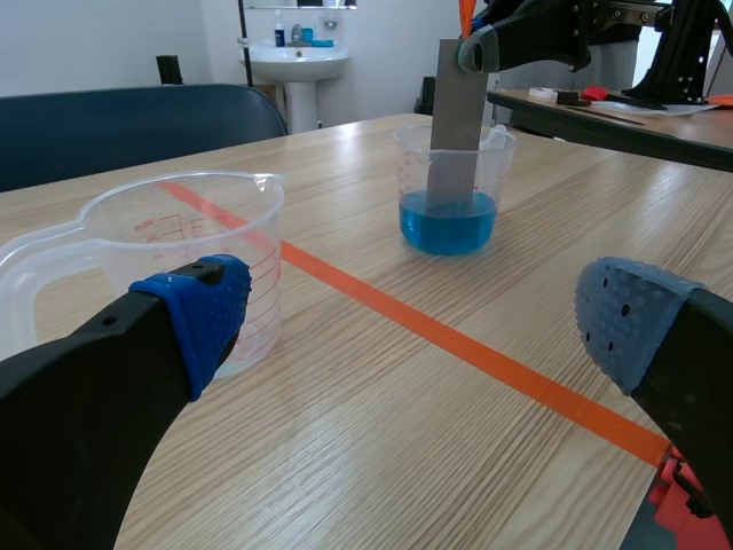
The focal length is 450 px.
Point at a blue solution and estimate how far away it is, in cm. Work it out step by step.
Location: (456, 228)
Endpoints: (399, 222), (492, 224)
Apparent size = sqrt((492 - 399)^2 + (224 - 222)^2) = 93 px
Real size: about 7.4 cm
Distance = focal length * real size / apparent size = 450 * 7.4 / 93 = 35.8 cm
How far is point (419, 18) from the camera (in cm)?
245.1
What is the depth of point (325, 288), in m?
0.31
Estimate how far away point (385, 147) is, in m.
0.65
